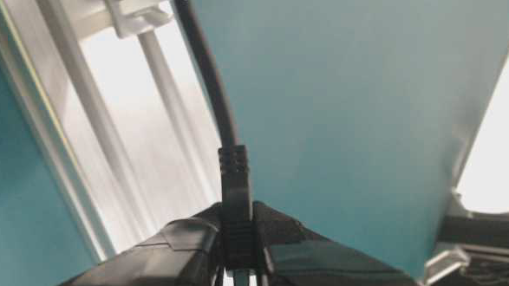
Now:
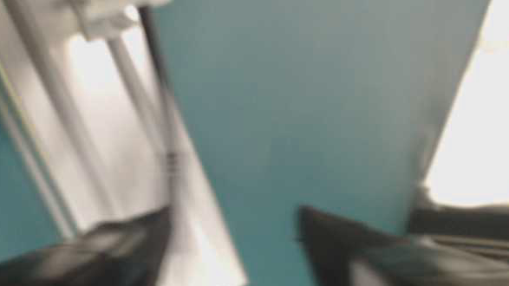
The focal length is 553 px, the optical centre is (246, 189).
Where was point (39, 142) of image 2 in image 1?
[67, 146]
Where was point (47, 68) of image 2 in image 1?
[76, 67]
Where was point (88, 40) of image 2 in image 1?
[120, 36]
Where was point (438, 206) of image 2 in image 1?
[470, 213]
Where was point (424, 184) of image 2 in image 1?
[456, 190]
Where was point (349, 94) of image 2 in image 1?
[383, 96]
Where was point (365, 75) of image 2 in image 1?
[400, 76]
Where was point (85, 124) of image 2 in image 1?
[116, 127]
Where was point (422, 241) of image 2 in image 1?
[456, 250]
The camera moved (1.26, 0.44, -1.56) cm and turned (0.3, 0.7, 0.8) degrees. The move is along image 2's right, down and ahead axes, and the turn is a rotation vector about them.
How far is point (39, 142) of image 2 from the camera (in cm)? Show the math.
In image 1: (67, 146)
Lens distortion: small
With the camera's turn undone = (67, 146) rotated by (-0.3, -0.7, -0.8) degrees = (59, 151)
Disparity in x = 59 − 39 = 20 px
Pixels from centre = 59 − 246 = -187 px
Depth = (focal length × move right − pixels from centre × move ahead) / disparity = (553 × 1.26 − (-187) × (-1.56)) / 20 = (696.78 − 291.72) / 20 = 405.06 / 20 = 20.3 cm
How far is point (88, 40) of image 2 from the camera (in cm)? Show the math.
In image 1: (120, 36)
Lens distortion: small
With the camera's turn undone = (120, 36) rotated by (-0.3, -0.7, -0.8) degrees = (111, 40)
Disparity in x = 111 − 88 = 23 px
Pixels from centre = 111 − 246 = -135 px
Depth = (focal length × move right − pixels from centre × move ahead) / disparity = (553 × 1.26 − (-135) × (-1.56)) / 23 = (696.78 − 210.6) / 23 = 486.18 / 23 = 21.1 cm
